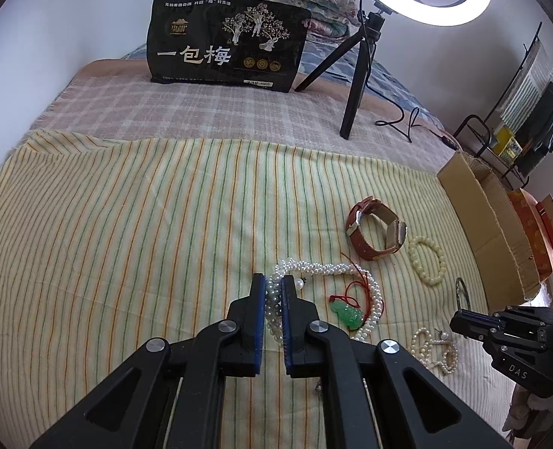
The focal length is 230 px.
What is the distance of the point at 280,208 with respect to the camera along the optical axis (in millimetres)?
196

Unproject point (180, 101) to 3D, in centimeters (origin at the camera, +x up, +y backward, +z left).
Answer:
(16.0, -25.1, 12.4)

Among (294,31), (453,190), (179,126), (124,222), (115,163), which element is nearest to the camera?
(124,222)

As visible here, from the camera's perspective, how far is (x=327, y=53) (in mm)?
688

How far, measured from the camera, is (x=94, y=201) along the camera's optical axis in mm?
149

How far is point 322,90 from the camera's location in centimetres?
37.6

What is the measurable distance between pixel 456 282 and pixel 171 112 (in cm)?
39.9

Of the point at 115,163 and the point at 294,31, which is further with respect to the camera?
the point at 294,31

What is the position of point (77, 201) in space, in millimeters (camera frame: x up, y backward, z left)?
(20, -144, 171)

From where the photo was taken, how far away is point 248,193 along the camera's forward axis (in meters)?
0.196

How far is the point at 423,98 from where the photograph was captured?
1.416 meters

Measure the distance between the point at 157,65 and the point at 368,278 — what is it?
0.388 metres

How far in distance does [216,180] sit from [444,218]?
0.971 feet

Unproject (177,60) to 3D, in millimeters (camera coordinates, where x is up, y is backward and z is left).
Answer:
(240, -252, 143)

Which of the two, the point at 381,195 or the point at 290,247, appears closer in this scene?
the point at 290,247

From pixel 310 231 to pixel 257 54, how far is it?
0.273 meters

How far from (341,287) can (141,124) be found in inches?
10.39

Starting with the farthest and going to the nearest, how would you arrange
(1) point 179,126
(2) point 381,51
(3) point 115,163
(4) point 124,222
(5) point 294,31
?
(2) point 381,51 → (5) point 294,31 → (1) point 179,126 → (3) point 115,163 → (4) point 124,222

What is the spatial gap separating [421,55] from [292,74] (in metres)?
1.654

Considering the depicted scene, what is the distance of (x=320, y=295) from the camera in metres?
0.164

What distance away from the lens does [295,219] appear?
0.635 ft

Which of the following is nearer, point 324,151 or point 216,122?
point 216,122

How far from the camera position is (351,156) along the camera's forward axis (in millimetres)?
259
